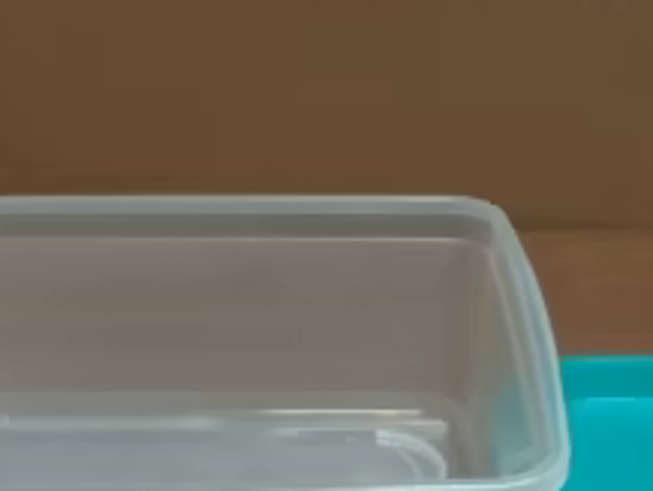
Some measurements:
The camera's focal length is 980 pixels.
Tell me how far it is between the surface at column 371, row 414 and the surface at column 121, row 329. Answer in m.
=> My estimate is 0.110 meters.
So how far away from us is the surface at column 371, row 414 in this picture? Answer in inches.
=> Maybe 16.4 inches.
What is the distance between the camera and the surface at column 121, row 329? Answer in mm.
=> Close to 410 millimeters.
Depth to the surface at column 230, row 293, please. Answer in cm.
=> Somewhere near 39.8 centimeters.
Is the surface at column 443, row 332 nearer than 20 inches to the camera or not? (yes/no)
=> yes
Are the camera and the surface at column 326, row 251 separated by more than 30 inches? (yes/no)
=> no
